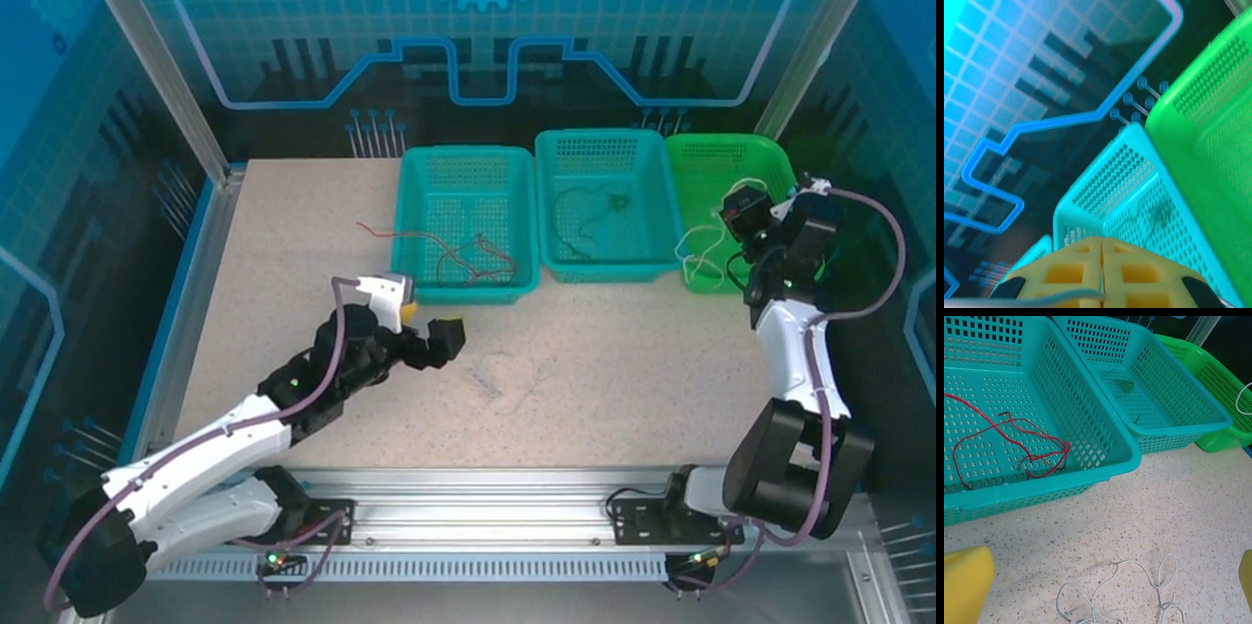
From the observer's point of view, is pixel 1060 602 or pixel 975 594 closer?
pixel 975 594

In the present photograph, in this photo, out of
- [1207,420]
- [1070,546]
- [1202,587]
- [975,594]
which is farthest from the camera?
[1207,420]

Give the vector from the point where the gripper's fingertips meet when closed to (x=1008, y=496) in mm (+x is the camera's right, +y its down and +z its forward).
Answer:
(-78, -13, 113)

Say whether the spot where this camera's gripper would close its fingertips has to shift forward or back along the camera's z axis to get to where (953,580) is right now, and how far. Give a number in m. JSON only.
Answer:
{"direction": "back", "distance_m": 0.018}

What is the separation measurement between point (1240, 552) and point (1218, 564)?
0.216 feet

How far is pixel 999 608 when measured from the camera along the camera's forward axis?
0.246 metres

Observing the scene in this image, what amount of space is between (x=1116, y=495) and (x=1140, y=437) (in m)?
0.097

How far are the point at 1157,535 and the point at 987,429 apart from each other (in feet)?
0.966

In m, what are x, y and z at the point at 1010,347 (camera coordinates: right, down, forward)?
(-0.151, -0.213, 0.439)

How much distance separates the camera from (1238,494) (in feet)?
1.677

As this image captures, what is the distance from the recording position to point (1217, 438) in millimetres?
514

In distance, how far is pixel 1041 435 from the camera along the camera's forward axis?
0.391 metres

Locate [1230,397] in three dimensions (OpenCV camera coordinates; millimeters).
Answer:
(376, -207, 684)

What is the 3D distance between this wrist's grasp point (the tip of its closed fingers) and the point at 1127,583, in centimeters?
24.1

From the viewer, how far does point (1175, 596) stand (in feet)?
1.045

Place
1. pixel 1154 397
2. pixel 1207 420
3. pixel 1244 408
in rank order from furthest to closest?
pixel 1244 408 > pixel 1154 397 > pixel 1207 420

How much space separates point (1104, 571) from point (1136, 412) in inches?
13.97

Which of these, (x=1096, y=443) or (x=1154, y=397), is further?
(x=1154, y=397)

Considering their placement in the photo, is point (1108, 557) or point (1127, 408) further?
point (1127, 408)

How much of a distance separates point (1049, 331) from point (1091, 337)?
0.158 metres

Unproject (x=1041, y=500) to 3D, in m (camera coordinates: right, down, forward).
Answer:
(-0.068, 0.037, 0.309)

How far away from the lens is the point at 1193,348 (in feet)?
2.381

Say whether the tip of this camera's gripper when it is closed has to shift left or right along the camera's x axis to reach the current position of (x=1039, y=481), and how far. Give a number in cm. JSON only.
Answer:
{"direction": "left", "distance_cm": 5.8}

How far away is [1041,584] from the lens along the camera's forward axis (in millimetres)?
272

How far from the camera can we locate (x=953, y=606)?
0.076 metres

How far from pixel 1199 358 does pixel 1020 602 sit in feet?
2.554

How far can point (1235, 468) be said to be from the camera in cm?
56.8
